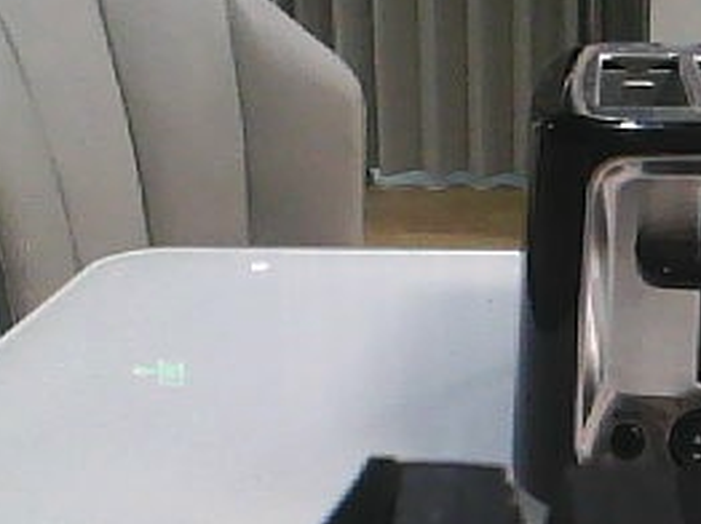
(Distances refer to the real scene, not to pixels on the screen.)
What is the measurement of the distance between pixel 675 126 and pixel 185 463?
0.924ft

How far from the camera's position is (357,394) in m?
0.692

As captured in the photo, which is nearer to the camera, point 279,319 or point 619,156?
point 619,156

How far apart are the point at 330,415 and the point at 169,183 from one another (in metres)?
0.849

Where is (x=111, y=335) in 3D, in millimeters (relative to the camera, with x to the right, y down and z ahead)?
(-137, 43, 796)

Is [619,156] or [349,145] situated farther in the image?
[349,145]

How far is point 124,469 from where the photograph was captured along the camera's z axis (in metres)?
0.626

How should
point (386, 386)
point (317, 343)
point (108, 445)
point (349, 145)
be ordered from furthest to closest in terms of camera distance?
point (349, 145) → point (317, 343) → point (386, 386) → point (108, 445)

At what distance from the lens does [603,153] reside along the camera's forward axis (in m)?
0.490

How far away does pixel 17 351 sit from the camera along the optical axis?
780 mm

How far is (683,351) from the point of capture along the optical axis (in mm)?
504

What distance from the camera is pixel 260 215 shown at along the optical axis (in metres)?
1.530

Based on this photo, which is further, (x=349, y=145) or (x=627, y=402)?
(x=349, y=145)

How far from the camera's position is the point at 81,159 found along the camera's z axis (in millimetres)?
1416

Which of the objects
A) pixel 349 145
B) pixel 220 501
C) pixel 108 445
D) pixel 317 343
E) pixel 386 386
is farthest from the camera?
pixel 349 145

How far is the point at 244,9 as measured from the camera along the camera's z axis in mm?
1468

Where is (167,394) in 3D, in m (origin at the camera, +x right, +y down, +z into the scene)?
(-0.094, 0.069, 0.706)

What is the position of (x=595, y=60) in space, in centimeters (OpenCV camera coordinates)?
(11.9, -9.9, 63.4)

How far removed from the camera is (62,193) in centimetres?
141.2

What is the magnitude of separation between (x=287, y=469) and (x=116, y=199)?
0.878 metres

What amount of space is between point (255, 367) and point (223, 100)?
2.566ft

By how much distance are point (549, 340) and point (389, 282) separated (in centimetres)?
35.1

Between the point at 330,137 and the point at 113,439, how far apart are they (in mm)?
862
